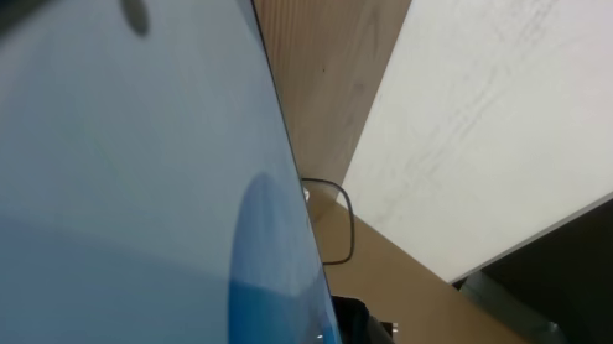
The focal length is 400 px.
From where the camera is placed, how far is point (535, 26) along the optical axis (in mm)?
438

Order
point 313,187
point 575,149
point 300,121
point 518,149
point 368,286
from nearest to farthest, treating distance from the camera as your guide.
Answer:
1. point 300,121
2. point 575,149
3. point 518,149
4. point 313,187
5. point 368,286

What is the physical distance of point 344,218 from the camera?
40.45 inches

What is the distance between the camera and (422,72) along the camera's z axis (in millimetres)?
586

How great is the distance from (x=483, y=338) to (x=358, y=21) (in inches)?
35.30

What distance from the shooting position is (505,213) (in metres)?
0.670

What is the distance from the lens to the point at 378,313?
3.158ft

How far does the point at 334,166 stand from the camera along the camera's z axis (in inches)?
30.65

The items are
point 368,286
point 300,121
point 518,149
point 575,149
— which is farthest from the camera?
point 368,286

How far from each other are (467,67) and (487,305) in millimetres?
718

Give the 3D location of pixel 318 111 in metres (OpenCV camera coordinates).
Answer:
(0.015, -0.072, 0.487)

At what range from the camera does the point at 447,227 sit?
803 millimetres

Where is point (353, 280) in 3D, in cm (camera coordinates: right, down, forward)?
(11.8, 27.0, 98.9)

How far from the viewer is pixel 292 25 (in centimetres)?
30.6

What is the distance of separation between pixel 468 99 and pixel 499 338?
0.719 meters

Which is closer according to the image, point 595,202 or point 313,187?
point 595,202

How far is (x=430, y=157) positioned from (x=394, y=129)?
0.080m

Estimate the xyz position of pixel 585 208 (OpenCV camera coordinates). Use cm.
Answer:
(40.3, 5.3, 55.7)

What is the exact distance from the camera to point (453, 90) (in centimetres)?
57.1

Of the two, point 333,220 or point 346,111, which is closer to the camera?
point 346,111

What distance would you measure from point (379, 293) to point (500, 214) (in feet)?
1.348

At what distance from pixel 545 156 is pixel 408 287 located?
551mm
